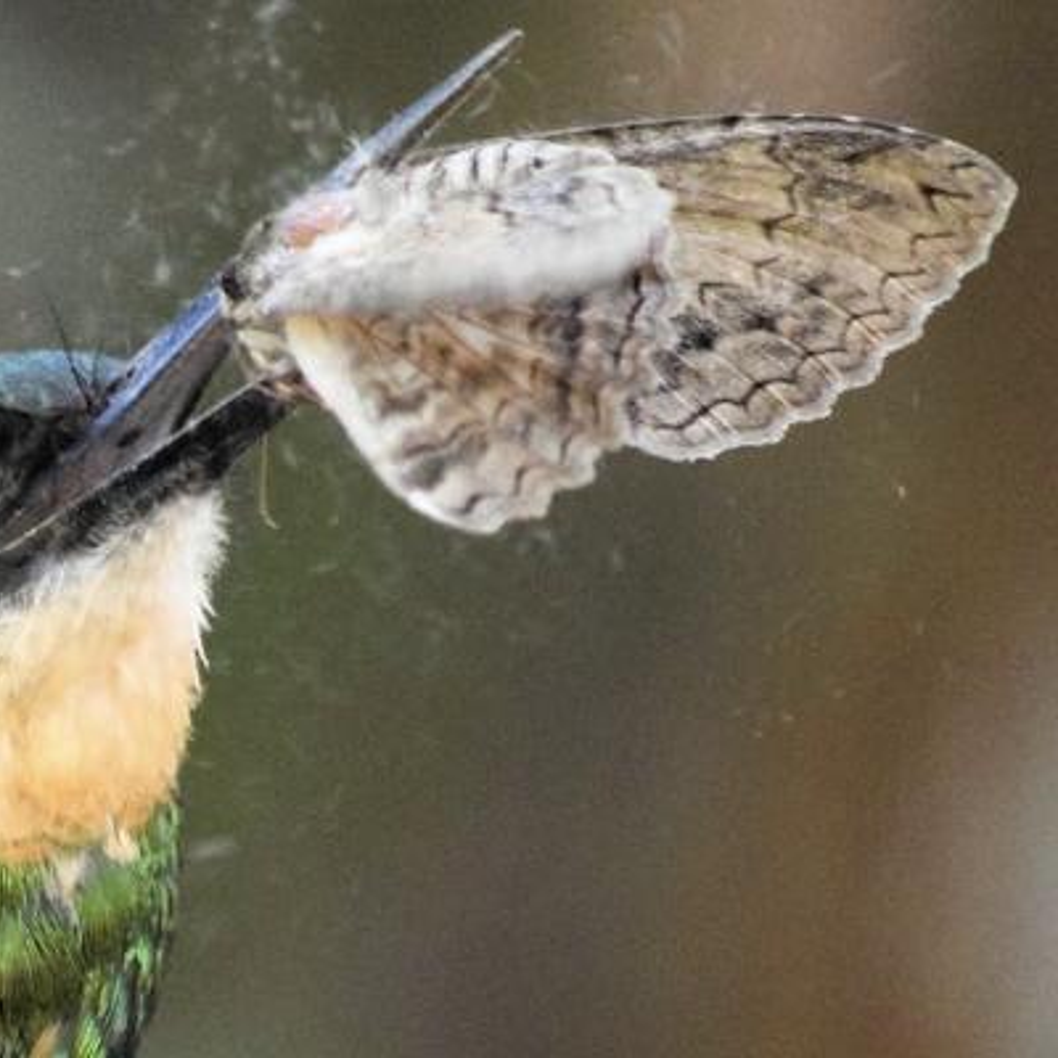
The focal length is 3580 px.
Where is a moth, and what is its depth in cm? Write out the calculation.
Position in the image: (604, 292)
Edge pixels: (255, 363), (1001, 220)
Span in the image = sqrt((1001 - 255)**2 + (363 - 220)**2) = 760 px
Physical span ~ 5.6 cm
Distance = focal length * physical span / span in the image = 3580 * 5.6 / 760 = 26.4 cm
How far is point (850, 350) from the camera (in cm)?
27.5
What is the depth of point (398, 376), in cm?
25.4
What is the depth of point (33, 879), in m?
0.325
